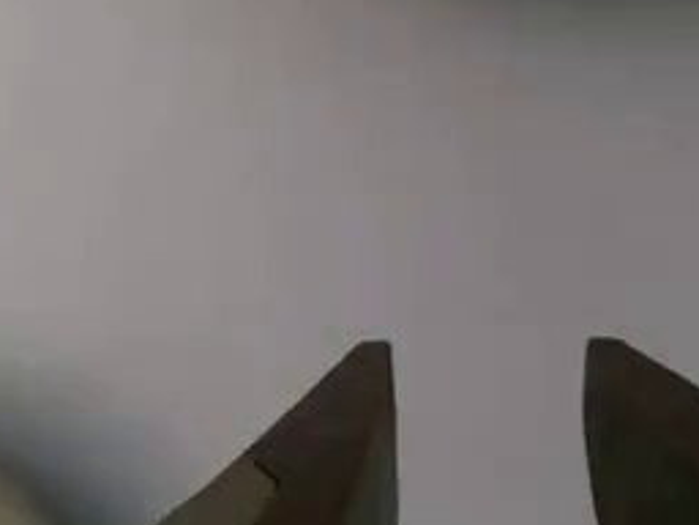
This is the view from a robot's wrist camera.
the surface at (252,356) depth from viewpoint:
203 millimeters
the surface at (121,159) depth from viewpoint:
214 millimeters
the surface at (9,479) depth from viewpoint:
229 millimeters
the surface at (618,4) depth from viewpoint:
170 millimeters
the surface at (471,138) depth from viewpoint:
182 millimeters
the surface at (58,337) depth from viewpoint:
223 millimeters
